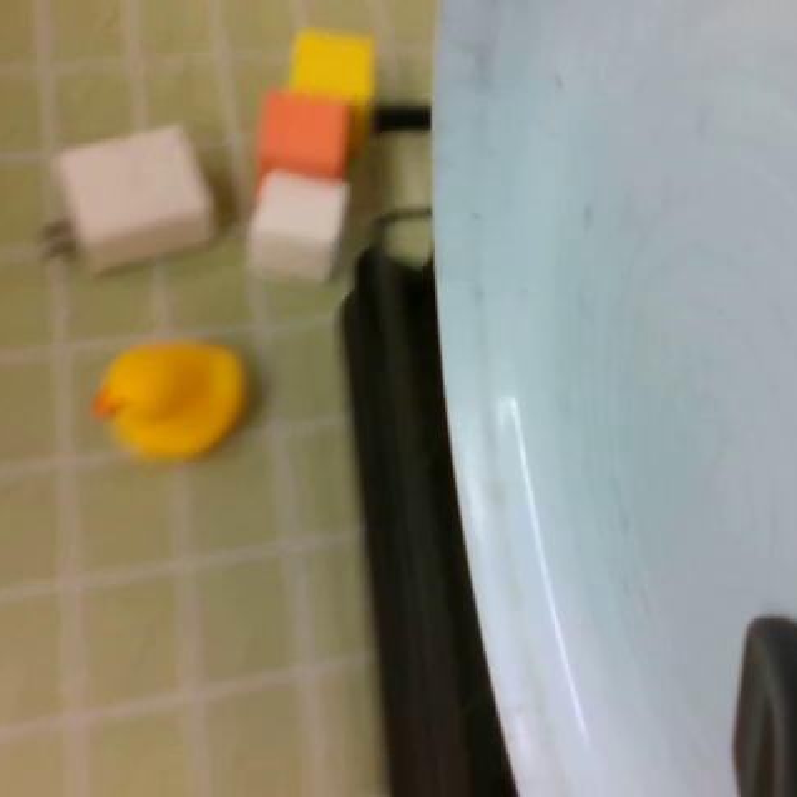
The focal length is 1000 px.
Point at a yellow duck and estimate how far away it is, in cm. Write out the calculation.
Pixel: (170, 397)
Edges: (95, 400), (244, 400)
Apparent span = 244 − 95 = 149 px
Real span ≈ 5.5 cm
Distance from the camera = focal length × real span / apparent span = 1000 × 5.5 / 149 = 36.9 cm
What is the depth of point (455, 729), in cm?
36.1
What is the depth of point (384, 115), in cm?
47.8
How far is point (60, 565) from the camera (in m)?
0.380
